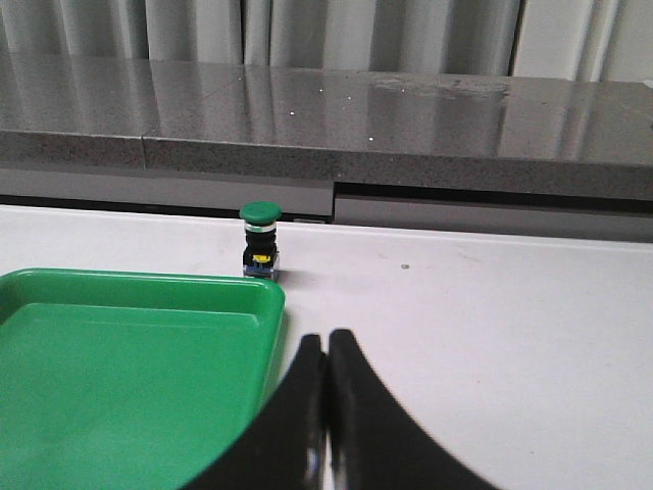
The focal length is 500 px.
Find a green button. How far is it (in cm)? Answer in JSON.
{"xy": [257, 213], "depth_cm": 45.8}
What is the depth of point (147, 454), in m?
0.32
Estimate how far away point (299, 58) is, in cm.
111.1
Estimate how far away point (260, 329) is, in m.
0.42
